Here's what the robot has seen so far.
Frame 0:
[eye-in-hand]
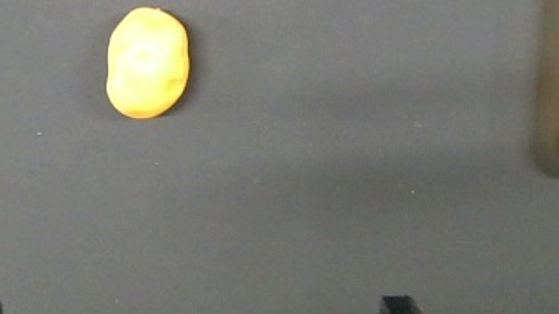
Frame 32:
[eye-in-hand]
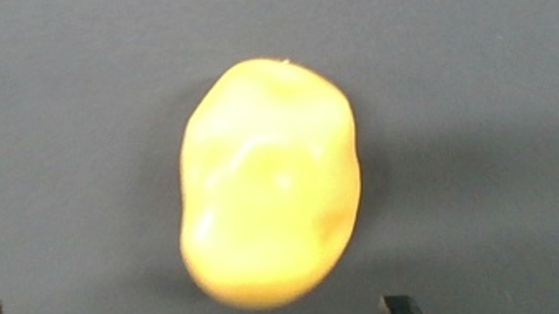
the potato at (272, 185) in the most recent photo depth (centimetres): 23
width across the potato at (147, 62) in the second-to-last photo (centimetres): 7
